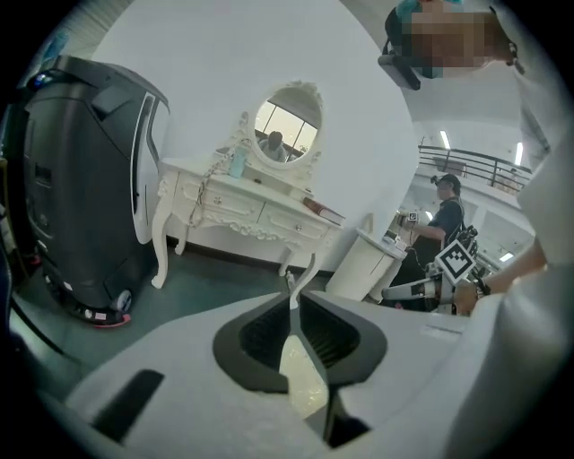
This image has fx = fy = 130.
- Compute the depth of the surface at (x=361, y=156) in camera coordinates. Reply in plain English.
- Depth: 1093 mm.
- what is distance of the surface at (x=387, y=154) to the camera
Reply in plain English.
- 1177 mm.
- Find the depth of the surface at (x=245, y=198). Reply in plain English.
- The depth is 577 mm.
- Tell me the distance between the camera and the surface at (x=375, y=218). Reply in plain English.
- It's roughly 1495 mm from the lens.
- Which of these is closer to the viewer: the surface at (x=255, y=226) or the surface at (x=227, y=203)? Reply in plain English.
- I'd say the surface at (x=227, y=203).
